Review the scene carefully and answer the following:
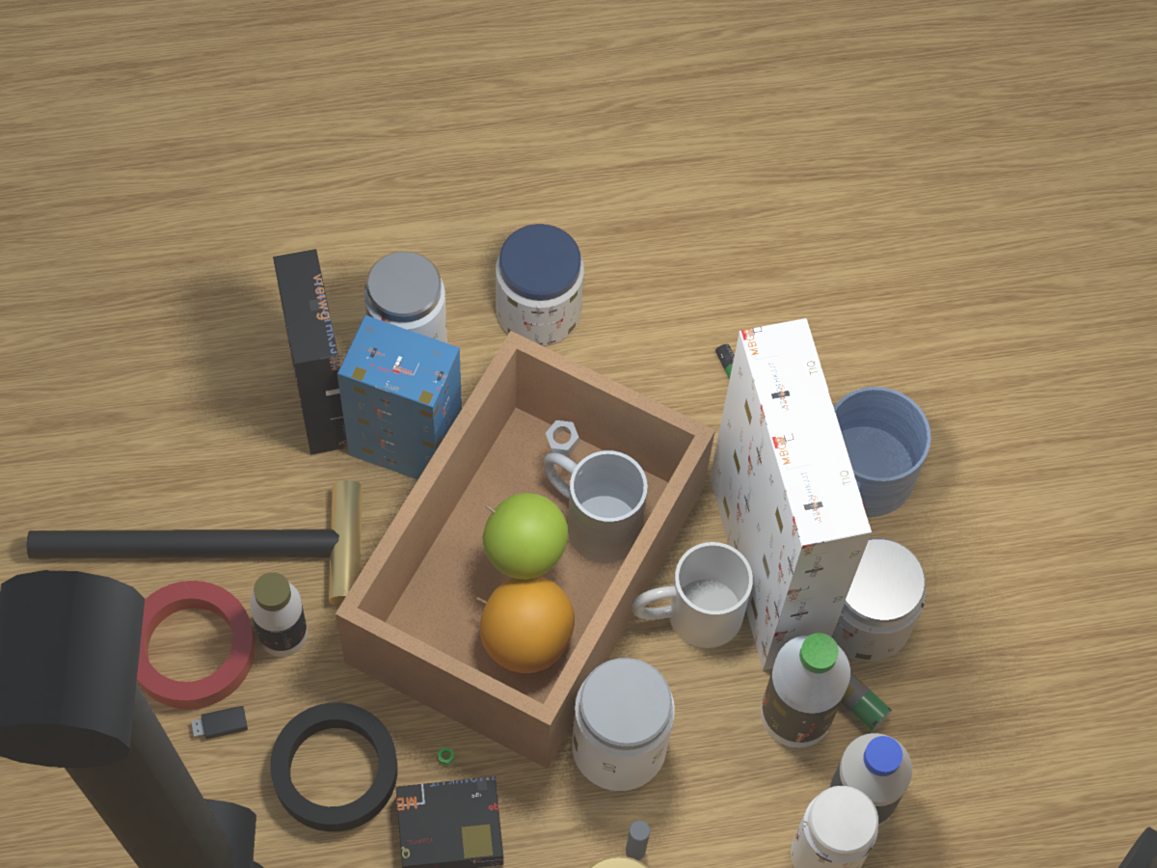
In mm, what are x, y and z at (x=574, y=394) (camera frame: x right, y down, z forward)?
(-4, -34, 1971)

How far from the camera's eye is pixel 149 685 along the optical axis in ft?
6.265

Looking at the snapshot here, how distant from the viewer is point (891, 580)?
74.56 inches

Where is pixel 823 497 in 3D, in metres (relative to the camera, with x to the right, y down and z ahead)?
(0.188, 0.048, 1.717)

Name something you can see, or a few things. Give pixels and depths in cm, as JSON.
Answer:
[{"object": "jar", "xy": [622, 724], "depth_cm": 180.3}, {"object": "bottle", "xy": [278, 615], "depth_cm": 187.3}]

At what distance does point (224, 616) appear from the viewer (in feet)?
6.405

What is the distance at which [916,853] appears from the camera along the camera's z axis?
1.892 meters

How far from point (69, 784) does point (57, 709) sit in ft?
2.320

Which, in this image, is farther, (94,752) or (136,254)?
(136,254)

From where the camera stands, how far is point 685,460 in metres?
1.909

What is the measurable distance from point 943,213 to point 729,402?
1.344 feet

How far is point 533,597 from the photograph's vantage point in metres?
1.889

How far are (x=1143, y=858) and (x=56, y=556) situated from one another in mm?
951

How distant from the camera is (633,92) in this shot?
2.211 m

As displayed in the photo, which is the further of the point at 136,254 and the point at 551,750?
the point at 136,254

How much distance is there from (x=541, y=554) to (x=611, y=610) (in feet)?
0.254

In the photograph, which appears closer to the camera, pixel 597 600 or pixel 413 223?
pixel 597 600

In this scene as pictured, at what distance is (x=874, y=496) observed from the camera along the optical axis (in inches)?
77.97
